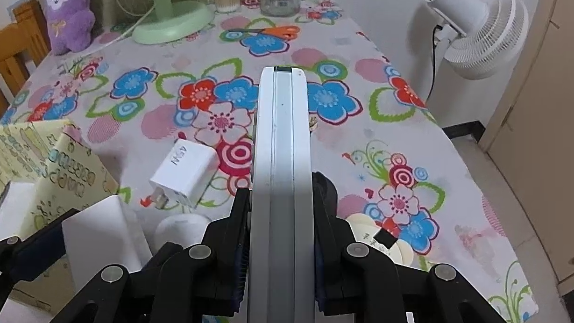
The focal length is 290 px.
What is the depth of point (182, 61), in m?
0.435
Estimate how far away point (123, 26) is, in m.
0.577
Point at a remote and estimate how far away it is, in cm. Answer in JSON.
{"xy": [279, 201], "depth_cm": 9.1}
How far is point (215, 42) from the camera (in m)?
0.472
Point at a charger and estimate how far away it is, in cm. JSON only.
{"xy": [185, 173], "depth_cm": 24.6}
